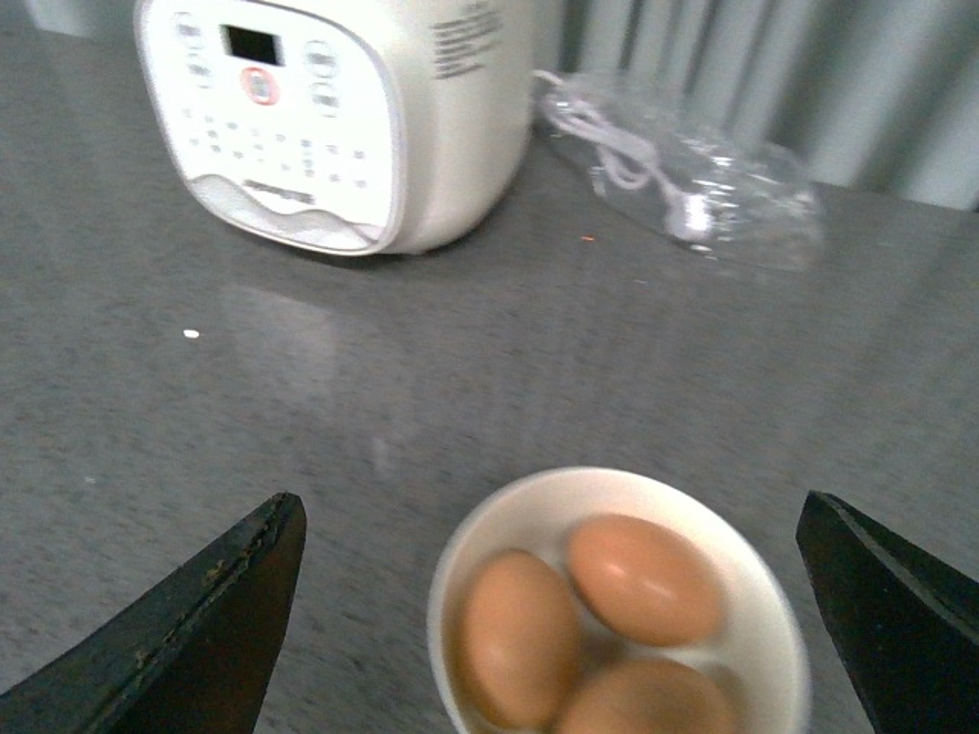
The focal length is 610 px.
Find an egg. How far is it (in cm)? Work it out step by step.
Pixel: (644, 580)
Opposite edges: (567, 543), (722, 620)
Apparent span = √((722 - 567)² + (620 - 543)²) = 173 px
Physical span ≈ 5.9 cm
Depth = focal length · physical span / apparent span = 610 · 5.9 / 173 = 20.8 cm
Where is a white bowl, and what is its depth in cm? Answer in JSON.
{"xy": [756, 658], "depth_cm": 20.0}
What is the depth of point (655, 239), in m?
0.44
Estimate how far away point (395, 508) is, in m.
0.27
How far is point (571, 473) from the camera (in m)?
0.23
